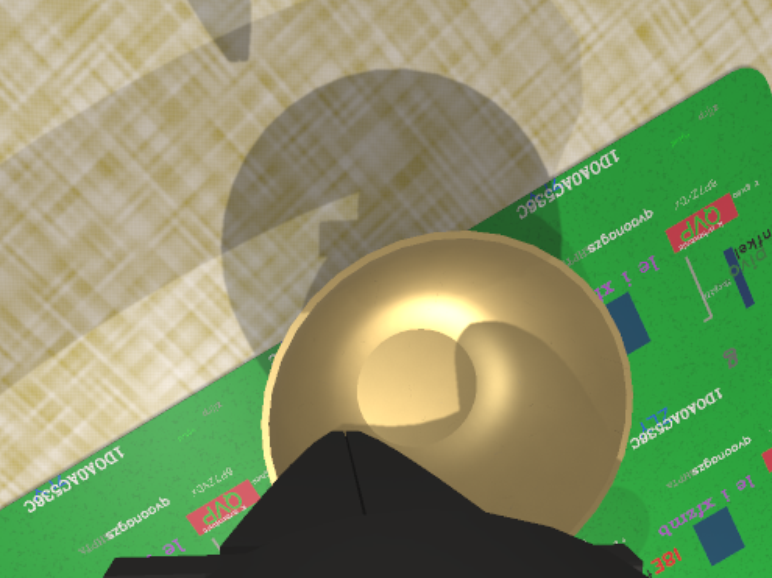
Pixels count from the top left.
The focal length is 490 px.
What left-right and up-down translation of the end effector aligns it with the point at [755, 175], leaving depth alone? Right: 229mm / up: 98mm
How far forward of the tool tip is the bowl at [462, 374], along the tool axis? About 110mm
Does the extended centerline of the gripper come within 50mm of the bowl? No
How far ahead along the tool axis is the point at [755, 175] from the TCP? About 124mm
